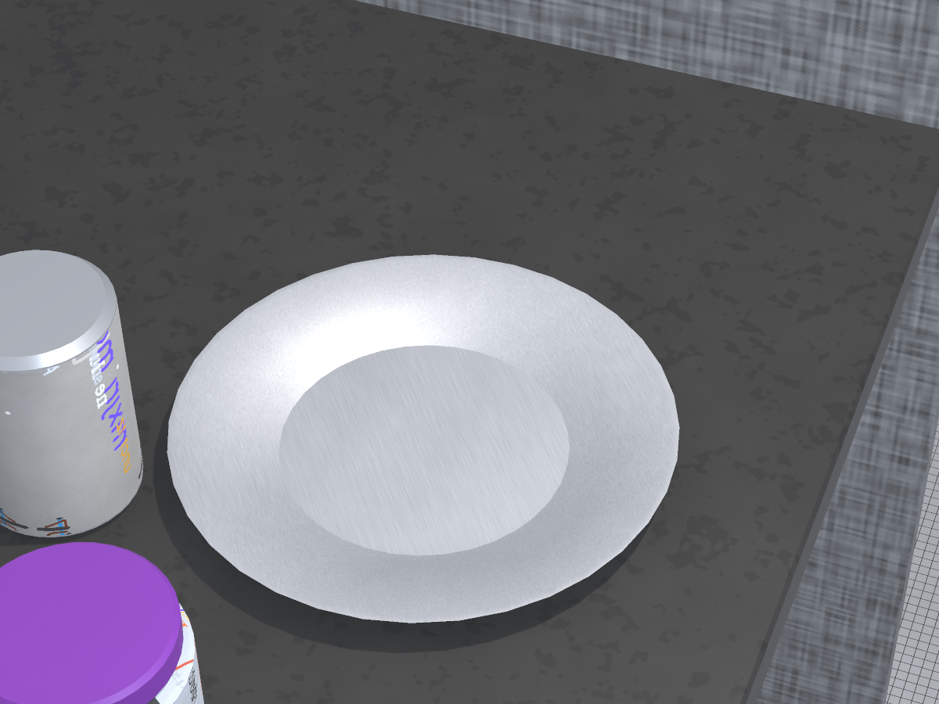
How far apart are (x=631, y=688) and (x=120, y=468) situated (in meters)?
0.242

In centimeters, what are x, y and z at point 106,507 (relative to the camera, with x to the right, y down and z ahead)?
(-15.9, 6.8, 99.8)

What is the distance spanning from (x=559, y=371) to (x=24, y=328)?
258mm

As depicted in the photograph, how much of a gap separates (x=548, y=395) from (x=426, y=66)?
10.47 inches

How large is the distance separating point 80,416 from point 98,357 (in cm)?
2.8

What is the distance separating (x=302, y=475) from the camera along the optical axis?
102.2cm

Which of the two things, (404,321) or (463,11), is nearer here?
(404,321)

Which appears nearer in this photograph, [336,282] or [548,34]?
[336,282]

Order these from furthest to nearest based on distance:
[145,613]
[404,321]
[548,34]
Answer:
[548,34], [404,321], [145,613]

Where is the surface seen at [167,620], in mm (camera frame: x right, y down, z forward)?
(-111, 99, 836)

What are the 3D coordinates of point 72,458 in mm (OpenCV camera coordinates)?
(-169, 45, 968)

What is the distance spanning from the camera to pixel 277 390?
105.7 cm

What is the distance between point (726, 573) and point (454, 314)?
19.5 centimetres

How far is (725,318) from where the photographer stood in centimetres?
109.9

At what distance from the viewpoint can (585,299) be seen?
1.084 meters

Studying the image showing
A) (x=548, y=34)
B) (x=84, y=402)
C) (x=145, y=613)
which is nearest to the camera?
(x=145, y=613)

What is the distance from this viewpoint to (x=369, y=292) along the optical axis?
1.095m

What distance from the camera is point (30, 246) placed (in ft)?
3.752

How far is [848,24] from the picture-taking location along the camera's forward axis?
1248 millimetres

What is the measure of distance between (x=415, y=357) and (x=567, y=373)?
2.88 inches

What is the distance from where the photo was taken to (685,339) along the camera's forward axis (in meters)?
1.089

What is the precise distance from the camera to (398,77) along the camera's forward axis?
1.241m
